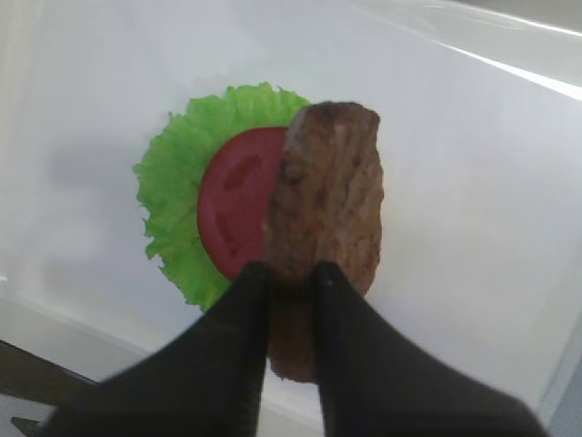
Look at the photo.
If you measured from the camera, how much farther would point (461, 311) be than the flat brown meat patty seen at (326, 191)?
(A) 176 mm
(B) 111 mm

(B)

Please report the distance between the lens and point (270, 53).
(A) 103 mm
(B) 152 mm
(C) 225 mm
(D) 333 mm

(C)

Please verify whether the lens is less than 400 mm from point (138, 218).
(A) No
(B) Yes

(B)

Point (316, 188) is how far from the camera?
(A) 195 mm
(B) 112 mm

(B)

